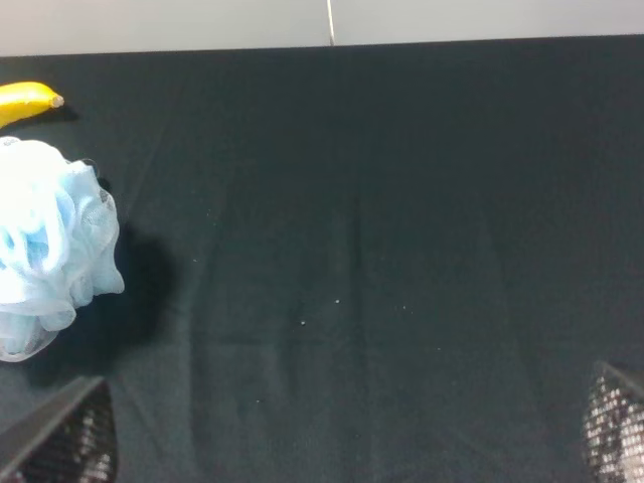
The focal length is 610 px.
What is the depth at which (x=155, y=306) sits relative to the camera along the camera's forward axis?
1.528 ft

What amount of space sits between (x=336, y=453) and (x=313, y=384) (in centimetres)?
4.9

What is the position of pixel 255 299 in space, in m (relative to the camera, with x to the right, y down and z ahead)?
(-0.052, 0.043, 0.461)

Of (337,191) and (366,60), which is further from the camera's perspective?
(366,60)

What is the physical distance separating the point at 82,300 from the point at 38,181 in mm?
95

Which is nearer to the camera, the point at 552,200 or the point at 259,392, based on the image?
the point at 259,392

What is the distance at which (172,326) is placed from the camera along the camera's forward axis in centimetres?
45.3

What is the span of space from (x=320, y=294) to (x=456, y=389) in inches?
4.74

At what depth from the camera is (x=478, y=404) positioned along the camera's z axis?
392mm

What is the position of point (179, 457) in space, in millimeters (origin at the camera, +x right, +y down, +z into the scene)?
(-91, 135, 388)

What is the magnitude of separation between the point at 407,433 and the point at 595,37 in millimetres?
459

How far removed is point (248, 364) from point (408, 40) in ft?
1.303

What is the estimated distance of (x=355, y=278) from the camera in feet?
1.525

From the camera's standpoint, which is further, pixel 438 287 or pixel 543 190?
pixel 543 190

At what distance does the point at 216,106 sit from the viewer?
2.034ft

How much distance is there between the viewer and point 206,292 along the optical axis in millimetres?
470

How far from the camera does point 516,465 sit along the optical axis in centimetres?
36.5

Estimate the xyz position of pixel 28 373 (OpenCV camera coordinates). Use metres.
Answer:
(-0.209, 0.093, 0.438)

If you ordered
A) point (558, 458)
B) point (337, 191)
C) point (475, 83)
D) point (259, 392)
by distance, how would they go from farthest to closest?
point (475, 83), point (337, 191), point (259, 392), point (558, 458)

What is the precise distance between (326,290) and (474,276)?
0.110 m

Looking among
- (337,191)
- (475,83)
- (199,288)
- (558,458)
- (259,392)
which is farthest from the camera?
(475,83)

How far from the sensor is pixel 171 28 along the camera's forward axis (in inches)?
26.30

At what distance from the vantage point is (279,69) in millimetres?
648
